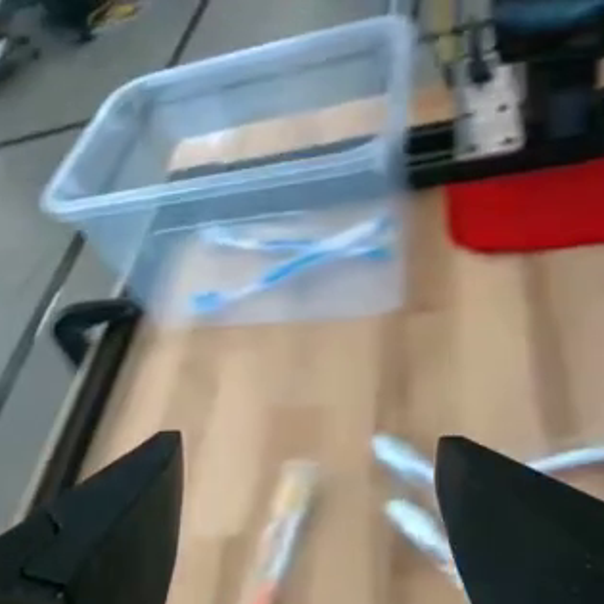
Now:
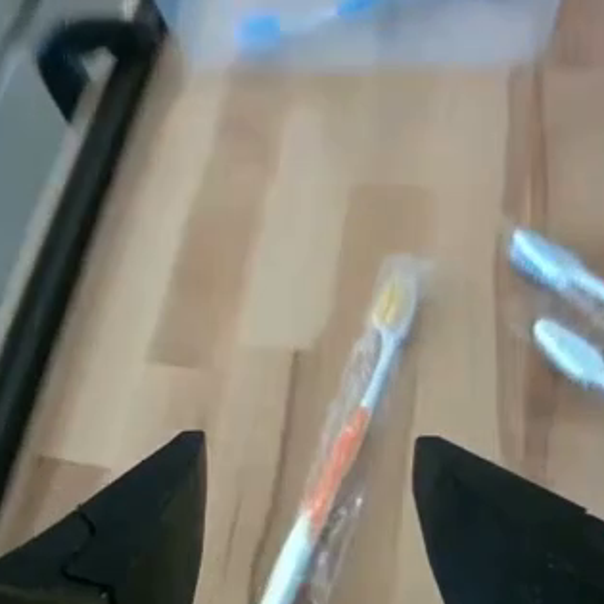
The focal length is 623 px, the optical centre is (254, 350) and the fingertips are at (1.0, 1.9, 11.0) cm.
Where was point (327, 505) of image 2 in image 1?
out of view
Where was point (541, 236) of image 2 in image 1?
[398, 437]
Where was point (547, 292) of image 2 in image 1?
[400, 480]
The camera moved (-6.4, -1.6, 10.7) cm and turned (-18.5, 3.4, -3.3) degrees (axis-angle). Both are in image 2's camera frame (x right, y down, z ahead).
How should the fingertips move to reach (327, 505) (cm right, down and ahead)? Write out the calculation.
Same point in image 1: out of view, so can't triangulate
Estimated depth ≈ 26.0 cm
Right of the camera = (x - centre x) × depth / focal length = (327 - 254) × 26.0 / 623 = 3.0 cm
Down from the camera = (y - centre y) × depth / focal length = (505 - 350) × 26.0 / 623 = 6.5 cm
From the fingertips = (right, down, depth) - fingertips = (3.0, 6.5, 26.0) - (1.0, 1.9, 11.0) = (2.0, 4.6, 15.0) cm
Between the fingers? no
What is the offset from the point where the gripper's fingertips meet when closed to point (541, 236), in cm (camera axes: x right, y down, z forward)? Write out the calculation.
Same point in image 1: (398, 437)
Lens distortion: small
Corrected for the turn = (398, 437) rotated by (18.5, -3.4, 3.3) degrees = (361, 241)
Parallax in x = 361 - 541 = -180 px
Pixels from centre = 361 - 254 = 107 px
Depth = (focal length × move right - pixels from centre × move ahead) / parallax = (623 × (-6.4) - 107 × 10.7) / (-180) = (-3987.2 - 1144.9) / (-180) = -5132.1 / (-180) = 28.5 cm
Right of the camera = (x - centre x) × depth / focal length = (541 - 254) × 28.5 / 623 = 13.1 cm
Down from the camera = (y - centre y) × depth / focal length = (236 - 350) × 28.5 / 623 = -5.2 cm
From the fingertips = (right, down, depth) - fingertips = (13.1, -5.2, 28.5) - (1.0, 1.9, 11.0) = (12.1, -7.1, 17.5) cm
Between the fingers? no
